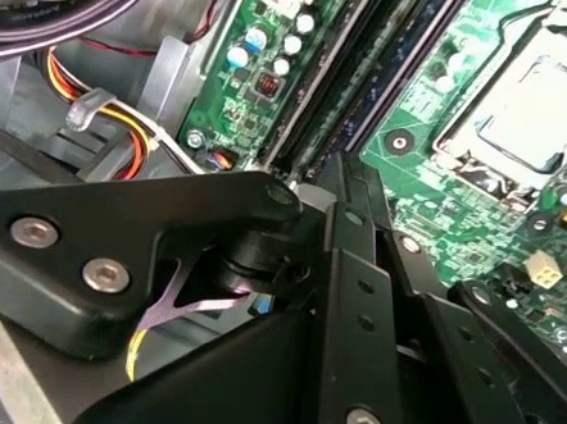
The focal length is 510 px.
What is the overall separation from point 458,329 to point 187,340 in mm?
213

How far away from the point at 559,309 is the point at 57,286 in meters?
0.24

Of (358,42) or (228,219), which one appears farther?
(358,42)

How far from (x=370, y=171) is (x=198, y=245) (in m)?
0.08

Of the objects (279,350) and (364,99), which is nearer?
(279,350)

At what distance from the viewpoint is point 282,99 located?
19.7cm

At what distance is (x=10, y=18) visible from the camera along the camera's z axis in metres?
0.14

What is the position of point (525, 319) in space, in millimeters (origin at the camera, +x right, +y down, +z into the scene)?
(123, 55, 250)

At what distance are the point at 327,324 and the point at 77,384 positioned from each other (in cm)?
3.7

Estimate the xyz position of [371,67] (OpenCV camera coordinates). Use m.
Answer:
(0.032, -0.053, 0.185)

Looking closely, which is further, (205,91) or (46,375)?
(205,91)

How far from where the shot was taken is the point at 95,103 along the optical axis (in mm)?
188

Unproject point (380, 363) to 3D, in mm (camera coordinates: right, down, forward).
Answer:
(15, 23, 76)

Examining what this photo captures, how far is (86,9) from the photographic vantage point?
14.2 centimetres

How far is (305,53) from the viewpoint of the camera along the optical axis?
0.602ft

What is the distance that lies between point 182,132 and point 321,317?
0.494 feet

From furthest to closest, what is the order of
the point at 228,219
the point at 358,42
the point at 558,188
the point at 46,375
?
1. the point at 558,188
2. the point at 358,42
3. the point at 228,219
4. the point at 46,375

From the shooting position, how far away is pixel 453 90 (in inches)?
7.56

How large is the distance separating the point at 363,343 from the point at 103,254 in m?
0.04

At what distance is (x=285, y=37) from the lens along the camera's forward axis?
181mm

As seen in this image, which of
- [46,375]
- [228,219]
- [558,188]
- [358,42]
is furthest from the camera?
[558,188]

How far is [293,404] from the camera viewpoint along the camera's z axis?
0.235 ft

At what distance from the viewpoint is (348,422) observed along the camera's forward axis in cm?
6.4
